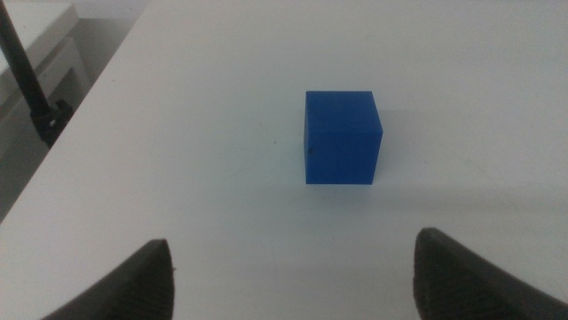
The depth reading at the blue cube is 259 millimeters.
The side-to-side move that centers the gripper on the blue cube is 33 millimeters to the right.
